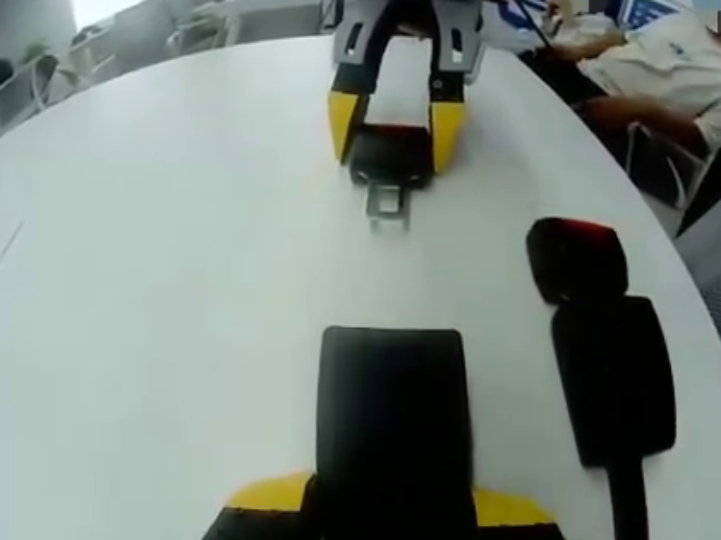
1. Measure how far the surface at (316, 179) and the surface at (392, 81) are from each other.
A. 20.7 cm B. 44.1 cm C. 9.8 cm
A
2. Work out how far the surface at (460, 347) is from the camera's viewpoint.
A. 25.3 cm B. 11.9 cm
B
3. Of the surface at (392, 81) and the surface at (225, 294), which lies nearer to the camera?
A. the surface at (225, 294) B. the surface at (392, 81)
A
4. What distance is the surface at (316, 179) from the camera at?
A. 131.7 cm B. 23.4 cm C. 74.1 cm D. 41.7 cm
B
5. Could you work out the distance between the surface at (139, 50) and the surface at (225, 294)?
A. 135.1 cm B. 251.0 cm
B
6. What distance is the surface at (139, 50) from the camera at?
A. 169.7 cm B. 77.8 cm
A
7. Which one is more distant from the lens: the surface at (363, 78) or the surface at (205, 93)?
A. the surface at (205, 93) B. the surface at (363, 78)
A
